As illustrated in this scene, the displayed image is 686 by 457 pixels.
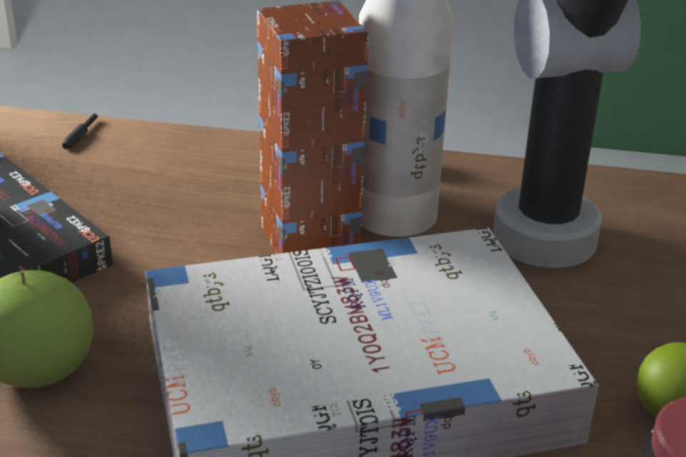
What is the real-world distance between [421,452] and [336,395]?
66 mm

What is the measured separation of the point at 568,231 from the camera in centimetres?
87.7

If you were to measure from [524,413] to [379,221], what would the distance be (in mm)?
283

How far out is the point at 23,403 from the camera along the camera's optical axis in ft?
2.42

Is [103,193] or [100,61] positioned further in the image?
[100,61]

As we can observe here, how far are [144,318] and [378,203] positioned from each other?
0.23m

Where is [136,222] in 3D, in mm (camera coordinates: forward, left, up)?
(939, 181, 5)

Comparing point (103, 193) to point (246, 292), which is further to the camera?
point (103, 193)

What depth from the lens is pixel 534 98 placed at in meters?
0.85

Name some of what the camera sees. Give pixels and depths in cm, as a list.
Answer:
- plug [78, 133]: 105.6 cm

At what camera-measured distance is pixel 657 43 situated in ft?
8.29

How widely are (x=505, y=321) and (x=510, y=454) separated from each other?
0.09 m

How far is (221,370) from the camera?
693mm

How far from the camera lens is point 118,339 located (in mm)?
801

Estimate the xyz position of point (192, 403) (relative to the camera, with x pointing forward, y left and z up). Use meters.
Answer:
(0.666, 0.094, -0.109)

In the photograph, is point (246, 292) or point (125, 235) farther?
point (125, 235)

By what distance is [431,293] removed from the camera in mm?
770

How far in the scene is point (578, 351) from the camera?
801 mm
